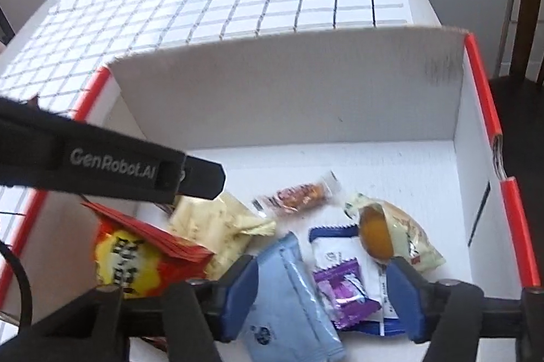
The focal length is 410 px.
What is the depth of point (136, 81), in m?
0.30
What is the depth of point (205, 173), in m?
0.16
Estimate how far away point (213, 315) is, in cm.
9.4
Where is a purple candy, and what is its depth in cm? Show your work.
Pixel: (348, 304)
Edge pixels: (324, 303), (362, 285)
Span in the image = √((362 − 324)² + (303 − 285)²) = 42 px
Real span ≈ 2.5 cm
Depth = focal length × real span ÷ span in the image = 410 × 2.5 ÷ 42 = 24.4 cm
